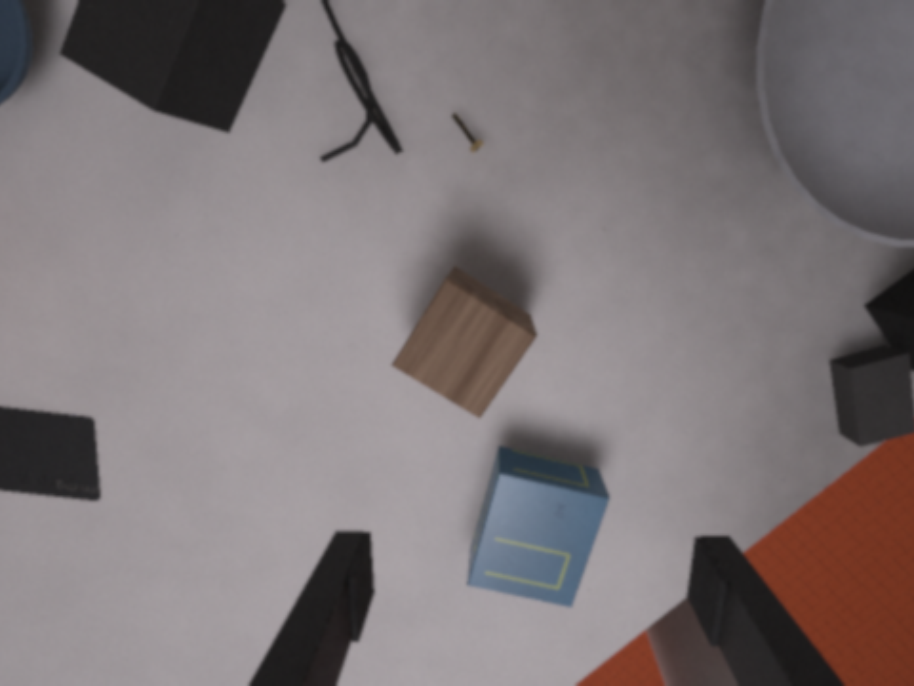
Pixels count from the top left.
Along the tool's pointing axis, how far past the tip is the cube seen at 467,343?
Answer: Counting only the direction the gripper points, the cube seen at 467,343 is ahead of the jaw tips by 10.9 cm.
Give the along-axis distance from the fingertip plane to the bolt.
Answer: Depth-wise, along the approach, the bolt lies in front of the fingers by 15.3 cm.
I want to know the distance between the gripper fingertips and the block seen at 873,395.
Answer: The distance separating the block seen at 873,395 from the fingertips is 23.4 cm.
